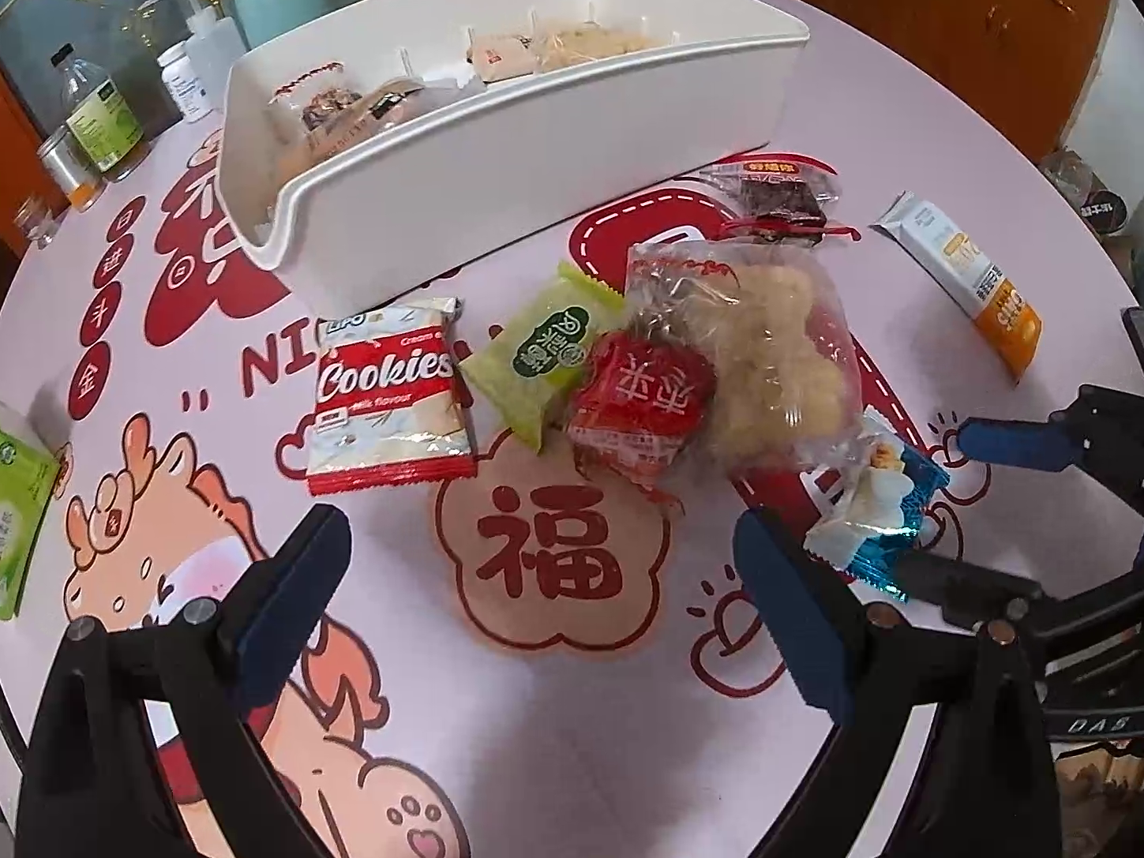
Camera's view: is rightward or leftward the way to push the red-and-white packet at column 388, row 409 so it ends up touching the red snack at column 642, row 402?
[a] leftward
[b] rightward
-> b
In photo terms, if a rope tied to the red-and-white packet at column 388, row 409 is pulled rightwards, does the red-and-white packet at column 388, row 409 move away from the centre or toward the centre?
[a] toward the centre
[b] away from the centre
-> a
